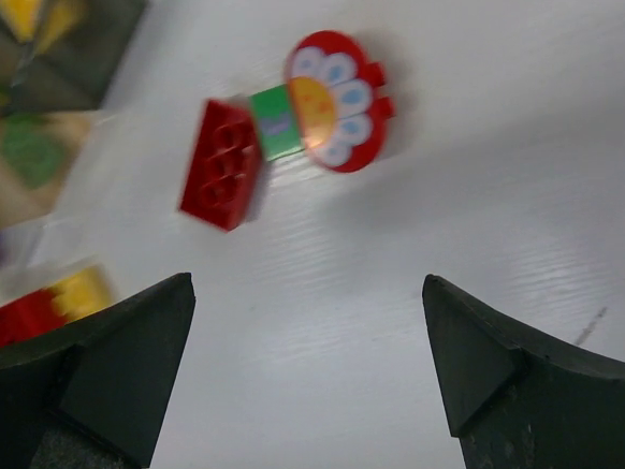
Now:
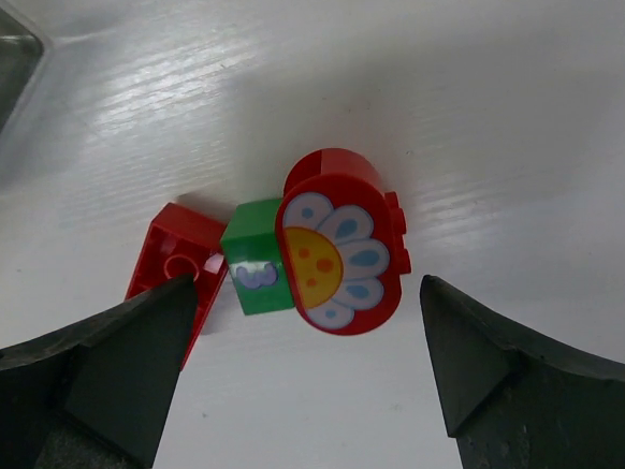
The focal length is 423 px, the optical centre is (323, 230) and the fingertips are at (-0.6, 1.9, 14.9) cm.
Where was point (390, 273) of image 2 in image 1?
[373, 108]
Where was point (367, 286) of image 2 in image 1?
[357, 121]
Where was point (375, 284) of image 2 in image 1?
[362, 120]
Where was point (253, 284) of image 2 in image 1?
[272, 131]
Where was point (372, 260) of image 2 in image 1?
[357, 98]
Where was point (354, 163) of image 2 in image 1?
[344, 31]
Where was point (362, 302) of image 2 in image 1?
[354, 137]
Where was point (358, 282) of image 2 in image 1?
[349, 119]
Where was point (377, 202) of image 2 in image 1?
[357, 52]
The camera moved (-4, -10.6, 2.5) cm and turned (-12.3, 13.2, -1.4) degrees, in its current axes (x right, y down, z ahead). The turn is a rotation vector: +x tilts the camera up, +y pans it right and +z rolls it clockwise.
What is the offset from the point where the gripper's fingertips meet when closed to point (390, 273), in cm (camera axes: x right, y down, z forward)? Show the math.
Same point in image 1: (373, 108)
Lens distortion: small
Without the rotation = (373, 108) rotated by (12.3, -13.2, 1.4) degrees = (279, 2)
Disparity in y = 2 - 273 = -271 px
Pixels from centre = 2 - 230 = -228 px
Depth = (focal length * move down - pixels from centre * move ahead) / disparity = (423 * (-10.6) - (-228) * 2.5) / (-271) = (-4483.8 - (-570)) / (-271) = -3913.8 / (-271) = 14.4 cm
Right of the camera = (x - centre x) * depth / focal length = (390 - 323) * 14.4 / 423 = 2.3 cm
Down from the camera = (y - centre y) * depth / focal length = (273 - 230) * 14.4 / 423 = 1.5 cm
Offset = (right, down, depth) - fingertips = (2.3, 1.5, 14.4) - (-0.6, 1.9, 14.9) = (2.9, -0.4, -0.5) cm
Between the fingers? maybe
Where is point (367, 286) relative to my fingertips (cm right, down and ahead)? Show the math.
Same point in image 1: (357, 121)
Lens distortion: small
Without the rotation = (357, 121) rotated by (12.3, -13.2, 1.4) degrees = (261, 15)
Disparity in y = 15 - 286 = -271 px
Pixels from centre = 15 - 230 = -215 px
Depth = (focal length * move down - pixels from centre * move ahead) / disparity = (423 * (-10.6) - (-215) * 2.5) / (-271) = (-4483.8 - (-537.5)) / (-271) = -3946.3 / (-271) = 14.6 cm
Right of the camera = (x - centre x) * depth / focal length = (367 - 323) * 14.6 / 423 = 1.5 cm
Down from the camera = (y - centre y) * depth / focal length = (286 - 230) * 14.6 / 423 = 1.9 cm
Offset = (right, down, depth) - fingertips = (1.5, 1.9, 14.6) - (-0.6, 1.9, 14.9) = (2.1, 0.0, -0.3) cm
Between the fingers? maybe
